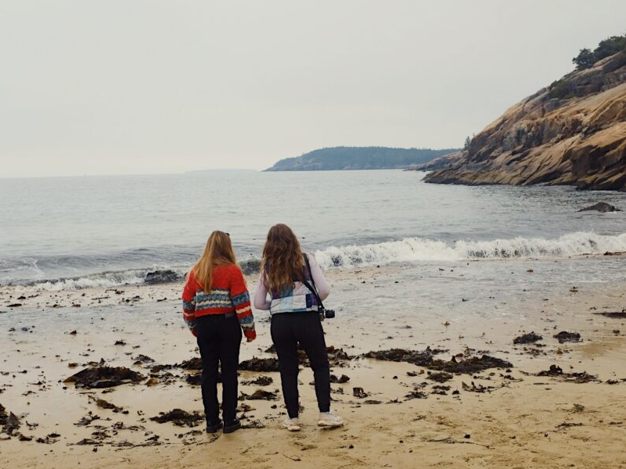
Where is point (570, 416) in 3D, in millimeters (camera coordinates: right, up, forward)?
(2486, -1763, 5332)

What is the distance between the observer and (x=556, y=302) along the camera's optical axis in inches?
451

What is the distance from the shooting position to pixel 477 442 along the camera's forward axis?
4.78m

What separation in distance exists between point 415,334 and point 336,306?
9.64 feet

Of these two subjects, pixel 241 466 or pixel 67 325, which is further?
pixel 67 325

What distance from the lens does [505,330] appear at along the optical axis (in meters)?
9.33

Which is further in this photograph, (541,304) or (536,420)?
(541,304)

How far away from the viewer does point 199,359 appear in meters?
7.67

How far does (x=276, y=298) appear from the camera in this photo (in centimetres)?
517

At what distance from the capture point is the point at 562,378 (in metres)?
6.64

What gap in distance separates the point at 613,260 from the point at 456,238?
28.2 ft

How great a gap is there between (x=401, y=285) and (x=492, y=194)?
132 feet

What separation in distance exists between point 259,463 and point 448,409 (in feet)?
7.25

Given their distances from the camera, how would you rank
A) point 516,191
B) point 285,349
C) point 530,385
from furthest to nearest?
1. point 516,191
2. point 530,385
3. point 285,349

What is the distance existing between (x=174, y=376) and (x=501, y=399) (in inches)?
160

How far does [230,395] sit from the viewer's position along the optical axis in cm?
529

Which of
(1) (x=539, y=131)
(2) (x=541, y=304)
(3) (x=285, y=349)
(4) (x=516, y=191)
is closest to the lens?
(3) (x=285, y=349)

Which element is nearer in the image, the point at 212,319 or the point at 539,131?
the point at 212,319

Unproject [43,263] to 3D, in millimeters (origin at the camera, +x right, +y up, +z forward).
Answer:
(-10898, -1184, 21006)

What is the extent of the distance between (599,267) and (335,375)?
12.4 meters

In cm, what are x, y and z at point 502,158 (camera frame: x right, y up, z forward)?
(2450, 986, 7163)

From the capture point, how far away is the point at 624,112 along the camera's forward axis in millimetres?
54015

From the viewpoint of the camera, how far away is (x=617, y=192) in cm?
4518
